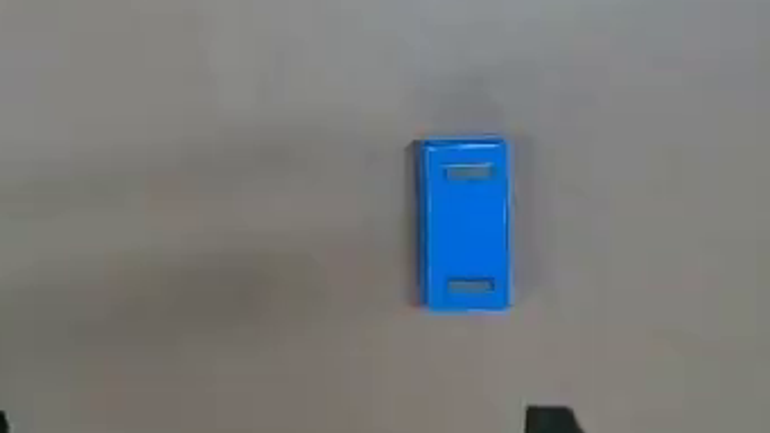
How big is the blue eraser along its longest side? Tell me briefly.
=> In real life, the blue eraser is about 10.8 centimetres long.
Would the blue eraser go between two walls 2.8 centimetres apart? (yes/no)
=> No
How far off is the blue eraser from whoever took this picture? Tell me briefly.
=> The depth of the blue eraser is 53.8 centimetres.
